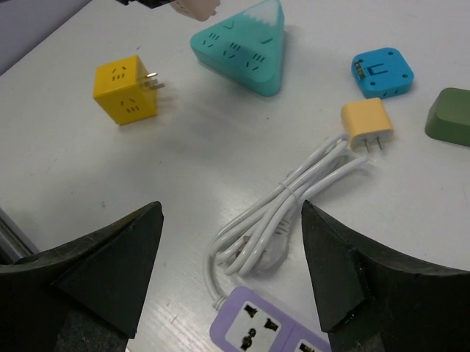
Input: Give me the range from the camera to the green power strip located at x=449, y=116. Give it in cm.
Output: ~27.6cm
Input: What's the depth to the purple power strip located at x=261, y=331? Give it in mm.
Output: ~222mm
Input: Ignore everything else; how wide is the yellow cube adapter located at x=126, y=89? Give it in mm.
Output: ~80mm
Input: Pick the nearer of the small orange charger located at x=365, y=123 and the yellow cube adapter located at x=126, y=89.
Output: The small orange charger
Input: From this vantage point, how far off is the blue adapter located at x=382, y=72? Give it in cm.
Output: ~33.3cm
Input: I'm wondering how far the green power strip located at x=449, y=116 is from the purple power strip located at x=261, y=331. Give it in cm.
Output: ~26.3cm
